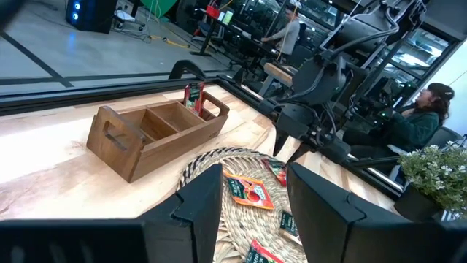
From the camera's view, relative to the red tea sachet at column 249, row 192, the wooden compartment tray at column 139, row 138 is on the left.
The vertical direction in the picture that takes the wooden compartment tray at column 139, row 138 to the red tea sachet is down.
